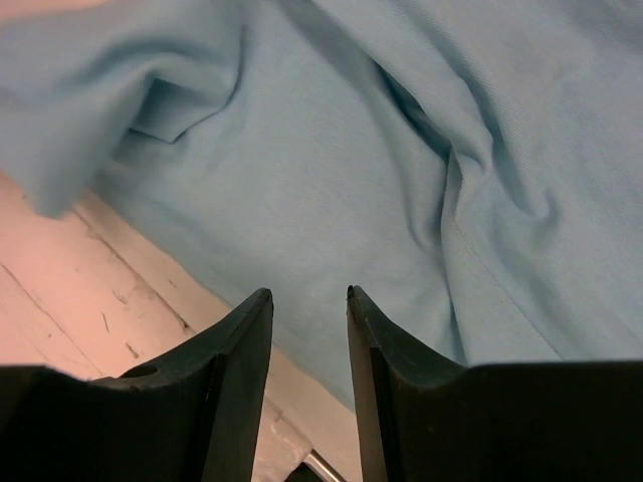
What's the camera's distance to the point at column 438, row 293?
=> Approximately 0.284 m
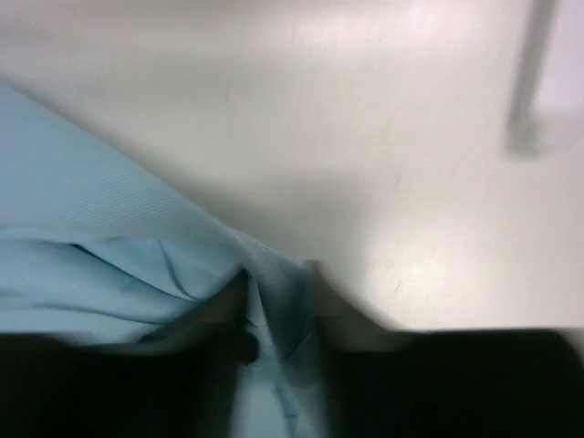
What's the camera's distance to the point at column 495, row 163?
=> Approximately 0.233 m
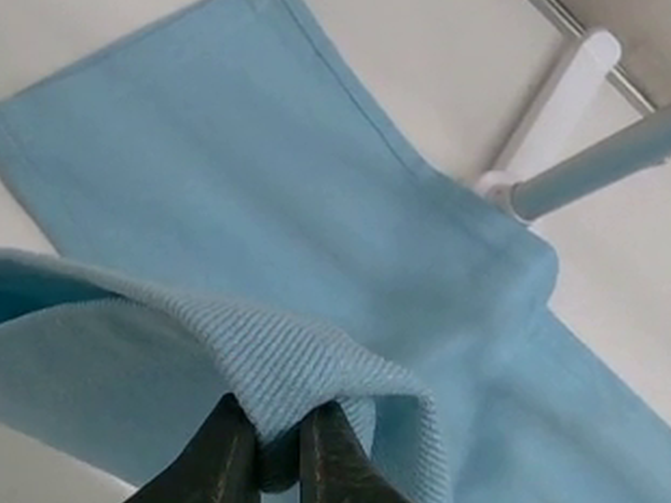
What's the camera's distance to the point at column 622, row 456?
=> Approximately 0.539 m
